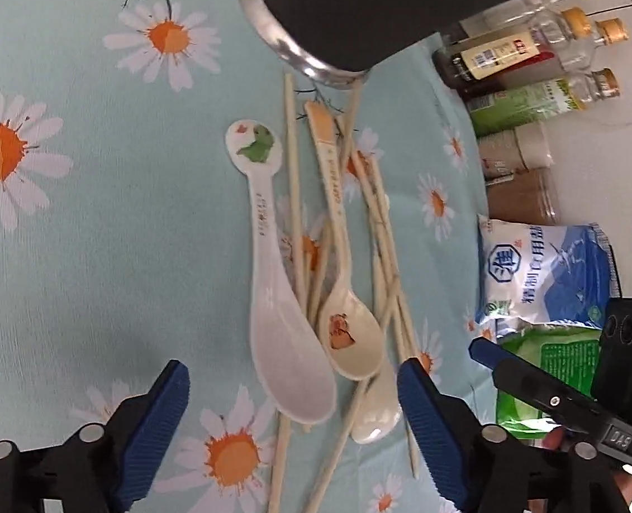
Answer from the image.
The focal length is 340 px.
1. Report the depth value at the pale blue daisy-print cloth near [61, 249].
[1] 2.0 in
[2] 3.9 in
[2] 3.9 in
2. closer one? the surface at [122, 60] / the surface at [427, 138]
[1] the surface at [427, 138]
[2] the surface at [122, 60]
[2] the surface at [122, 60]
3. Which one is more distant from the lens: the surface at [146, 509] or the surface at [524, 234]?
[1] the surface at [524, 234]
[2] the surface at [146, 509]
[1] the surface at [524, 234]
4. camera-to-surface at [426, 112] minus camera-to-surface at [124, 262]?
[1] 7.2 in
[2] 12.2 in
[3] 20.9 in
[1] 7.2 in
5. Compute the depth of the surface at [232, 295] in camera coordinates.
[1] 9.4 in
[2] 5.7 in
[2] 5.7 in
